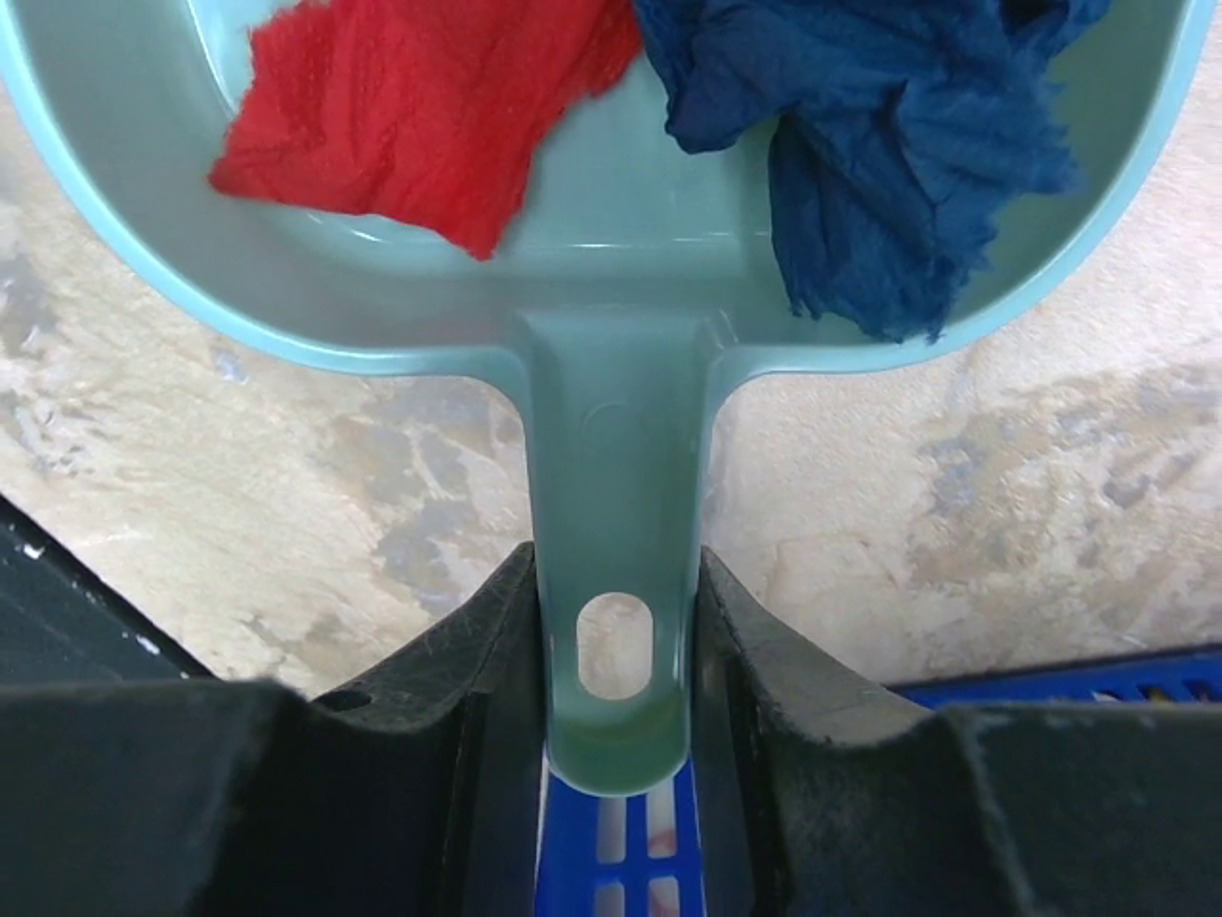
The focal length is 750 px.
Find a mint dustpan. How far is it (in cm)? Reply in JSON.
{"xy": [631, 304], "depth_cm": 11.1}
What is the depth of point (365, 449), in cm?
17.9
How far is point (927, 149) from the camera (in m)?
0.080
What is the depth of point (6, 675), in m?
0.215
